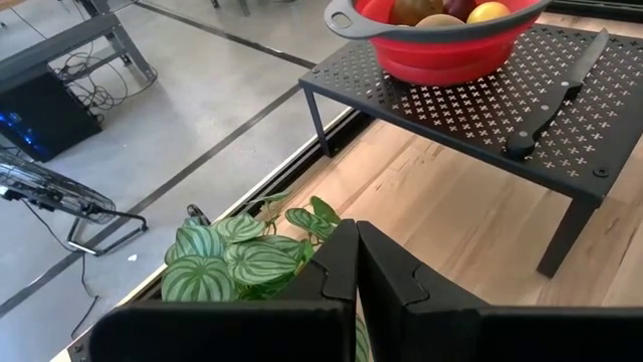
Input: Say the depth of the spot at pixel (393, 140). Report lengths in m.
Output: approximately 0.490 m
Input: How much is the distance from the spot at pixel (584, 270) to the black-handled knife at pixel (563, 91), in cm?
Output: approximately 17.9 cm
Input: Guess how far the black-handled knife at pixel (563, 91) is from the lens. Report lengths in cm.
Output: approximately 28.2 cm
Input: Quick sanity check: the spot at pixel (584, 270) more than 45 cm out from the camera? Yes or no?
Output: no
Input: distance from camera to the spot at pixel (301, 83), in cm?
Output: approximately 39.8 cm
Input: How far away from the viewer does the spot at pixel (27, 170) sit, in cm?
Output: approximately 135.3 cm
